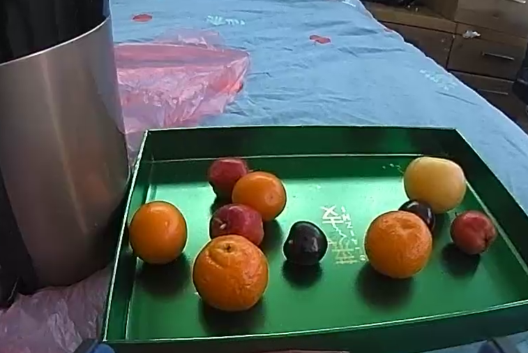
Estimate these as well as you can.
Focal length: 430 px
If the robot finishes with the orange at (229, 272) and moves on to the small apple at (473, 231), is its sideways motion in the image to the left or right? Right
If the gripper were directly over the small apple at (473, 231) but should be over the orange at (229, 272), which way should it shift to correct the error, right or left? Left
